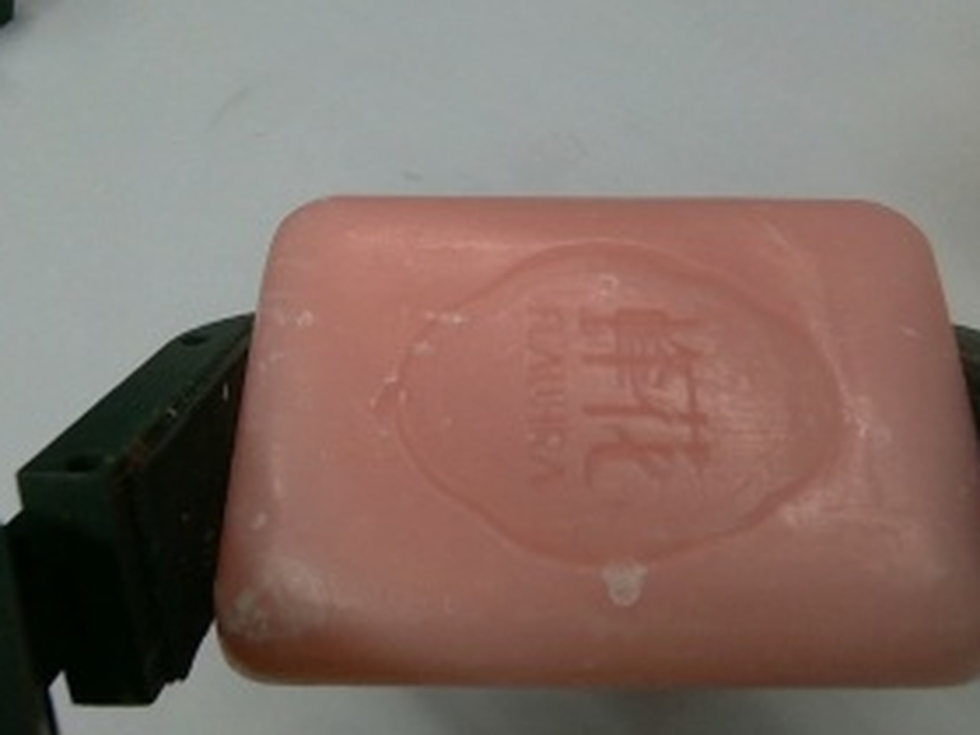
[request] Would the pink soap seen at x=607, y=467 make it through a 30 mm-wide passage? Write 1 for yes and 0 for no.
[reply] 0
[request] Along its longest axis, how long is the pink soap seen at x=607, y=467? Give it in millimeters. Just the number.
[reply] 72
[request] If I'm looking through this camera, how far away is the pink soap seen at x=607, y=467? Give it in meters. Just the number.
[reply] 0.071
